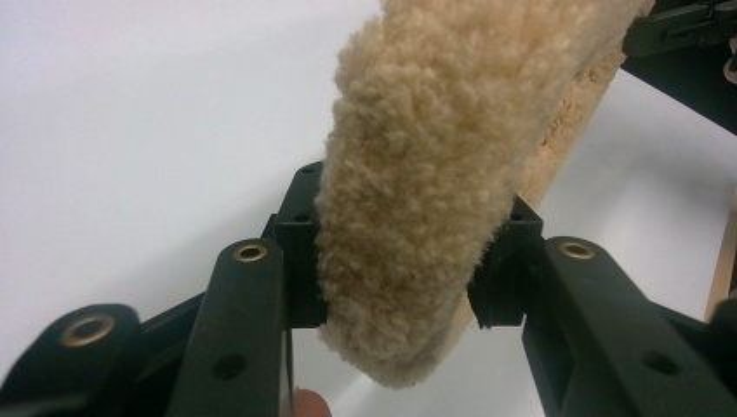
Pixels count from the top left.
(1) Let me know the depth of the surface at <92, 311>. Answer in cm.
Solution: The camera is 6 cm from the surface at <92, 311>.
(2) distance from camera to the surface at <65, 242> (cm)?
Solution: Roughly 17 cm from the viewpoint.
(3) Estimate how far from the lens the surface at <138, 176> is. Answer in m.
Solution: It's 0.20 m away.
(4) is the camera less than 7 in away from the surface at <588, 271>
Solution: yes
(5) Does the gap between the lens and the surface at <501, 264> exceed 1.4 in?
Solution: yes
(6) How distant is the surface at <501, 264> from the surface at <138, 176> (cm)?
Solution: About 19 cm.
